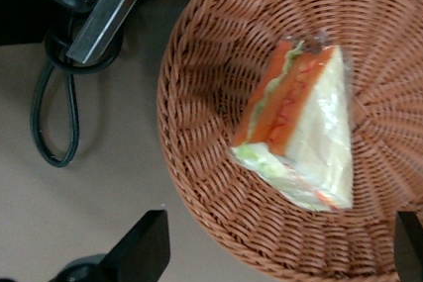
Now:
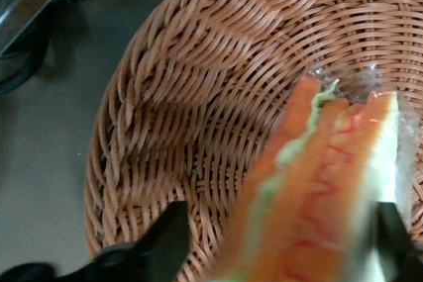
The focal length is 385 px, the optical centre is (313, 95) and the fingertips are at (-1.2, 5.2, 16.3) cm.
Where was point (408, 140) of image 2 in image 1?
[344, 74]
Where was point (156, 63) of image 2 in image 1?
[188, 42]
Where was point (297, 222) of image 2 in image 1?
[273, 118]
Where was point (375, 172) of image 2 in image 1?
[318, 92]
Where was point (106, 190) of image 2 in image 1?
[169, 119]
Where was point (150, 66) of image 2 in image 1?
[185, 44]
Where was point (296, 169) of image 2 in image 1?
[275, 94]
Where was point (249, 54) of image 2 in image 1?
[246, 30]
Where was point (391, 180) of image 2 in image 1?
[329, 97]
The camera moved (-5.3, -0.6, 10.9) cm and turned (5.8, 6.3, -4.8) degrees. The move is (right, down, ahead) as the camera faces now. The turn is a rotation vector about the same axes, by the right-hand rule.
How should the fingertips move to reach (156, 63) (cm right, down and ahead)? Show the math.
Match in image 1: (188, 42)
Lens distortion: small
Without the rotation = (188, 42) rotated by (-5.8, -6.3, 4.8) degrees = (144, 68)
Disparity in x = 144 - 156 = -12 px
Pixels from centre = 144 - 313 = -169 px
Depth = (focal length × move right - pixels from centre × move ahead) / disparity = (385 × (-5.3) - (-169) × 10.9) / (-12) = (-2040.5 - (-1842.1)) / (-12) = -198.4 / (-12) = 16.5 cm
Right of the camera = (x - centre x) × depth / focal length = (156 - 313) × 16.5 / 385 = -6.7 cm
Down from the camera = (y - centre y) × depth / focal length = (63 - 95) × 16.5 / 385 = -1.4 cm
From the fingertips = (right, down, depth) - fingertips = (-6.7, -1.4, 16.5) - (-1.2, 5.2, 16.3) = (-5.5, -6.6, 0.2) cm
Would the fingertips close on that exact spot? no
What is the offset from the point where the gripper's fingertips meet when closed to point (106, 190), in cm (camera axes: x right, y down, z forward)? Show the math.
Match in image 1: (169, 119)
Lens distortion: small
Without the rotation = (169, 119) rotated by (-5.8, -6.3, 4.8) degrees = (113, 146)
Disparity in y = 146 - 190 = -44 px
Pixels from centre = 146 - 95 = 51 px
Depth = (focal length × move down - pixels from centre × move ahead) / disparity = (385 × (-0.6) - 51 × 10.9) / (-44) = (-231 - 555.9) / (-44) = -786.9 / (-44) = 17.9 cm
Right of the camera = (x - centre x) × depth / focal length = (106 - 313) × 17.9 / 385 = -9.6 cm
Down from the camera = (y - centre y) × depth / focal length = (190 - 95) × 17.9 / 385 = 4.4 cm
From the fingertips = (right, down, depth) - fingertips = (-9.6, 4.4, 17.9) - (-1.2, 5.2, 16.3) = (-8.4, -0.8, 1.6) cm
Would the fingertips close on that exact spot? no
